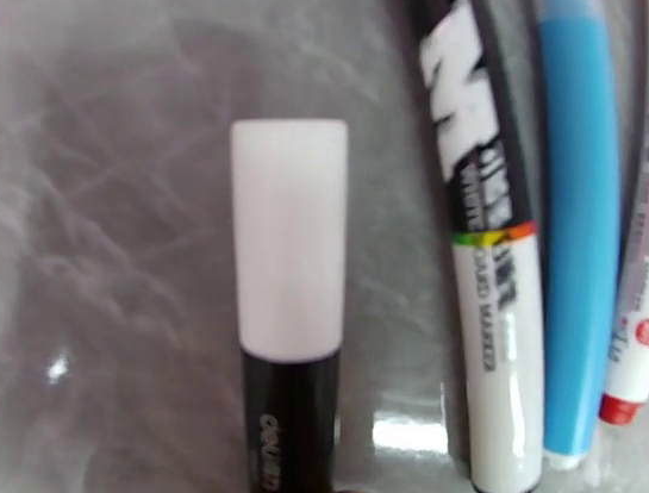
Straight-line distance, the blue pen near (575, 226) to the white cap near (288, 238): 6 cm.
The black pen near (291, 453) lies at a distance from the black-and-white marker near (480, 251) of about 5 cm.
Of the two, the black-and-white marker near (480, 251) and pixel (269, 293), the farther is the black-and-white marker near (480, 251).
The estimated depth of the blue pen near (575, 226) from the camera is 9 cm.
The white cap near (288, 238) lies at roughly 6 cm from the camera.
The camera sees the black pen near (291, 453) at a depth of 7 cm.
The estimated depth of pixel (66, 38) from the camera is 8 cm.
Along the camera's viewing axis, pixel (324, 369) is 7 cm out.
